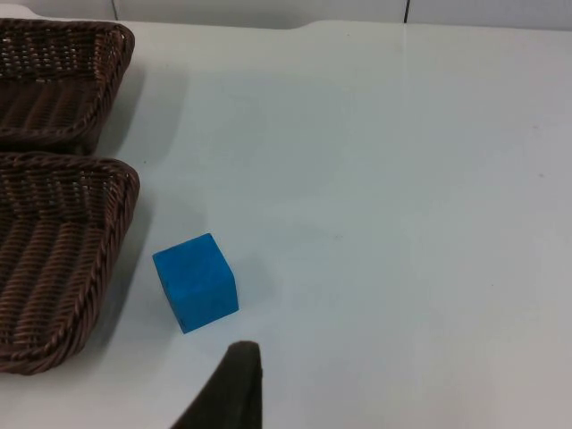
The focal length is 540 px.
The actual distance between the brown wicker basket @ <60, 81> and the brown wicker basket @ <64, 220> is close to 21.5 cm.
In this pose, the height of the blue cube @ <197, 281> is 5.0 cm.
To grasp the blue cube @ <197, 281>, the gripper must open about 5.0 cm.
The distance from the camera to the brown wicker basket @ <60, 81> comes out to 62.4 cm.
